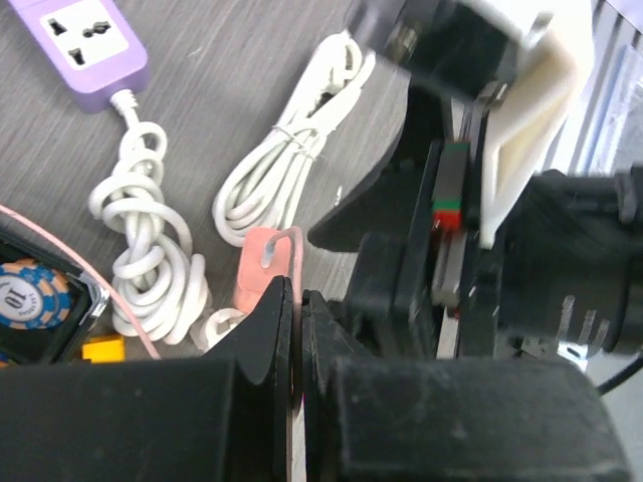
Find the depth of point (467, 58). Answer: approx. 83 millimeters
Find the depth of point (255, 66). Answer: approx. 313 millimeters
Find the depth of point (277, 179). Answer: approx. 287 millimeters
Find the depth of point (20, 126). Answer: approx. 254 millimeters
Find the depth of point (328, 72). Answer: approx. 299 millimeters
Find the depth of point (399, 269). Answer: approx. 106 millimeters
